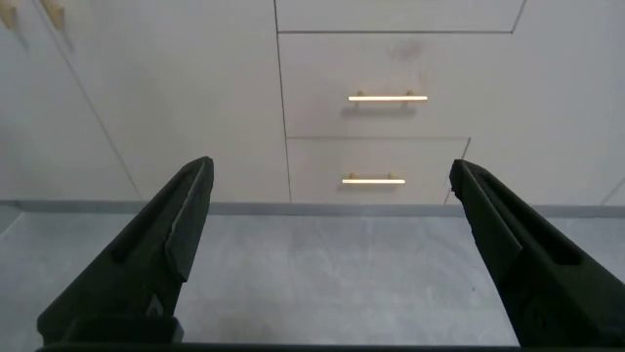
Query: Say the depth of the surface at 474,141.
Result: Approximately 0.696 m.
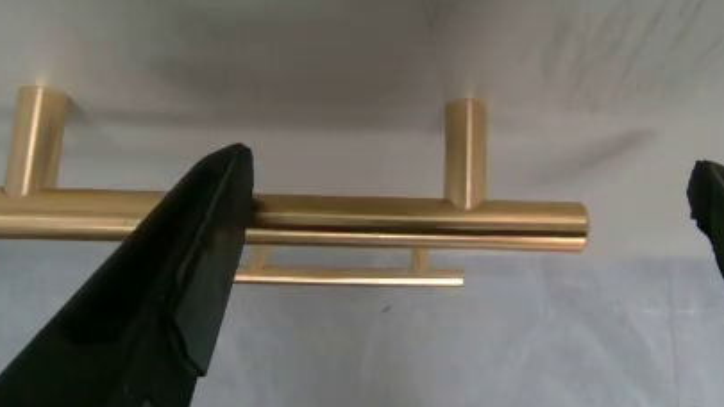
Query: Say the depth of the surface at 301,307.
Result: Approximately 0.537 m.
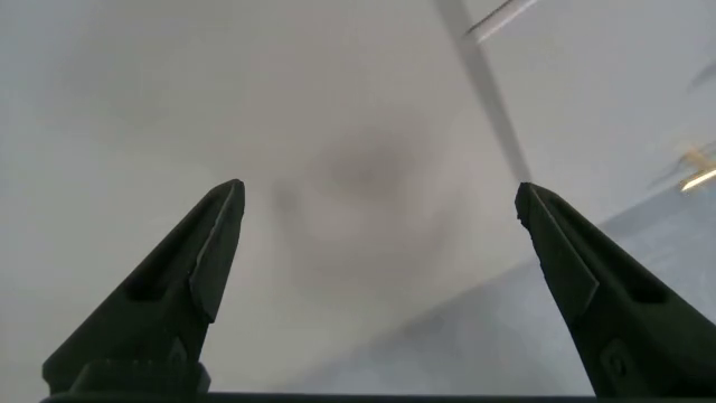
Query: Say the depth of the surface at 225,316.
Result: Approximately 0.238 m.
